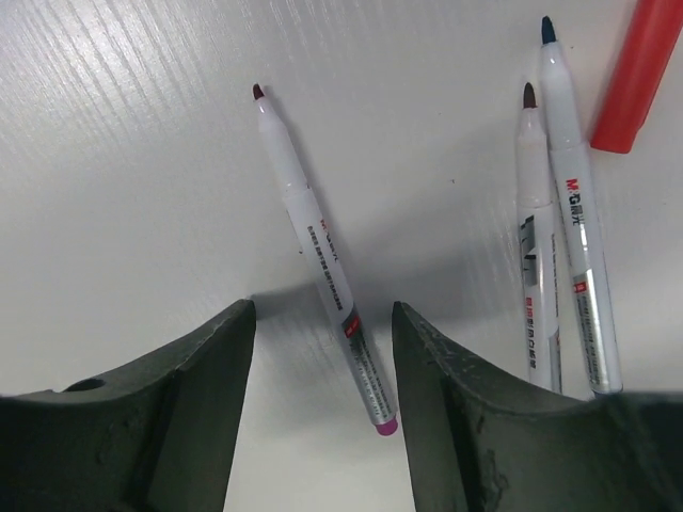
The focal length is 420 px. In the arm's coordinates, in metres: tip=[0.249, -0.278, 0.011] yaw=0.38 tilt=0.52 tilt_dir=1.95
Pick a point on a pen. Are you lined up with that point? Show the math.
Pen: pixel (302, 207)
Going straight down, the gripper lands at: (343, 311)
Offset right in the image: about -0.013 m
Offset up in the image: about 0.038 m
Image right, in the arm's axes = (cos(yaw), sin(yaw)) = (cos(0.38), sin(0.38)) = (0.929, 0.371)
Image up, in the arm's axes = (-sin(yaw), cos(yaw)) = (-0.371, 0.929)
Move = offset right * image right + offset up * image up = -0.013 * (0.929, 0.371) + 0.038 * (-0.371, 0.929) = (-0.026, 0.030) m
New position = tip + move = (0.249, -0.278) + (-0.026, 0.030) = (0.223, -0.248) m
Length of the move = sqrt((-0.026)^2 + 0.030^2) = 0.040 m
Lined up (within 0.02 m)? 0.040 >= 0.02, so no
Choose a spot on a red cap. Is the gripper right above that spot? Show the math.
Red cap: pixel (657, 18)
Going straight down, the gripper lands at: (343, 311)
Offset right in the image: about 0.082 m
Offset up in the image: about 0.090 m
Image right, in the arm's axes = (cos(yaw), sin(yaw)) = (cos(0.38), sin(0.38)) = (0.929, 0.371)
Image up, in the arm's axes = (-sin(yaw), cos(yaw)) = (-0.371, 0.929)
Move = offset right * image right + offset up * image up = 0.082 * (0.929, 0.371) + 0.090 * (-0.371, 0.929) = (0.043, 0.114) m
New position = tip + move = (0.249, -0.278) + (0.043, 0.114) = (0.292, -0.164) m
Length of the move = sqrt(0.043^2 + 0.114^2) = 0.122 m
Lined up (within 0.02 m)? 0.122 >= 0.02, so no
